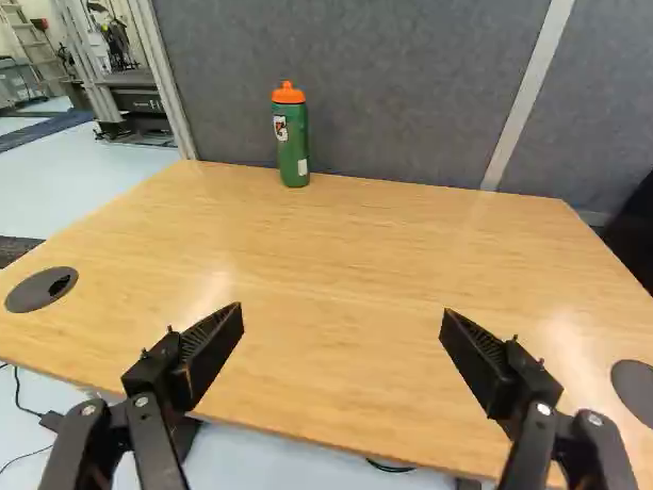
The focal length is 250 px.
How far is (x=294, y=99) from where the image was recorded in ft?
1.744

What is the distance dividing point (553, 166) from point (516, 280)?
0.405 meters

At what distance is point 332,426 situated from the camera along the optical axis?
24.2 cm

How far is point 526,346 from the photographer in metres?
0.301

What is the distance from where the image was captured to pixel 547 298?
0.360m

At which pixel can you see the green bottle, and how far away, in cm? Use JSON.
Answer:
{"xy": [291, 139], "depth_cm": 57.1}

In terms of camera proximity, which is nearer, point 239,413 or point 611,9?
point 239,413

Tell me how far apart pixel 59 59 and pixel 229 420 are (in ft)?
26.261

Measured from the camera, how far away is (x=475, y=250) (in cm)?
45.1

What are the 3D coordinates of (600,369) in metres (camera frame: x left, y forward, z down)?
(-0.332, 0.274, 0.150)

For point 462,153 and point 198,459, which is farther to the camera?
point 198,459

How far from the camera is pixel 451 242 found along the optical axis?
1.547ft

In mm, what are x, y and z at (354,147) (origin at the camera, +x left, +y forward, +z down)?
(-74, 678, -257)

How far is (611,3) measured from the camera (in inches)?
16.07

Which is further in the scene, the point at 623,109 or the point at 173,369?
the point at 623,109

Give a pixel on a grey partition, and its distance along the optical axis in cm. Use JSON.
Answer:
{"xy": [418, 85], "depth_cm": 56.6}

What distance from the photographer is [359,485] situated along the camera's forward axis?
67.6 centimetres

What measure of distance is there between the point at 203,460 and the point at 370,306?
80.0 cm

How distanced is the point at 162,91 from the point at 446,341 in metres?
0.844
